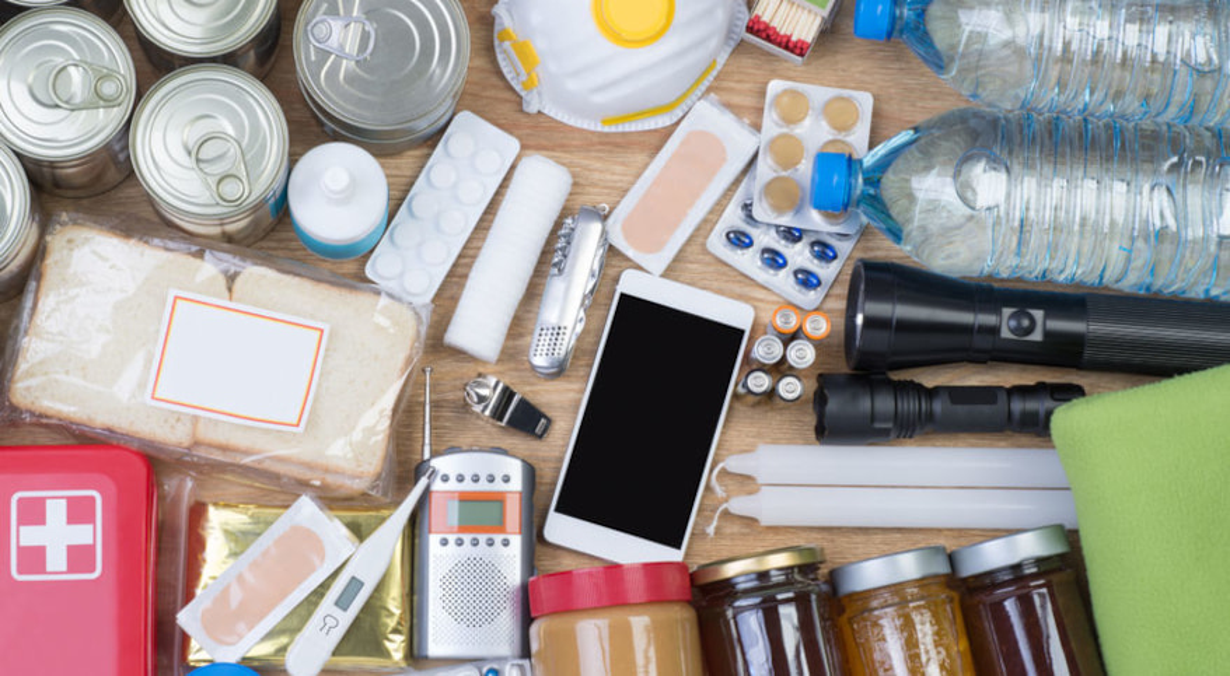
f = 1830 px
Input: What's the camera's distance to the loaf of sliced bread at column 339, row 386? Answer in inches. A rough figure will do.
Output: approx. 35 in
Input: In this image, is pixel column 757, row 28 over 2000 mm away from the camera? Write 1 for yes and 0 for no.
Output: 0
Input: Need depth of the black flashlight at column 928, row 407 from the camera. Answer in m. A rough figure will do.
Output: approx. 0.90 m
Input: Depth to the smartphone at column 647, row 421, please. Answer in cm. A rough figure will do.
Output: approx. 91 cm
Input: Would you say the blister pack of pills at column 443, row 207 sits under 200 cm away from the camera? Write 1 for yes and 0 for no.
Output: 1
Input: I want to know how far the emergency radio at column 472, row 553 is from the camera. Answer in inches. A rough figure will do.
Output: approx. 35 in
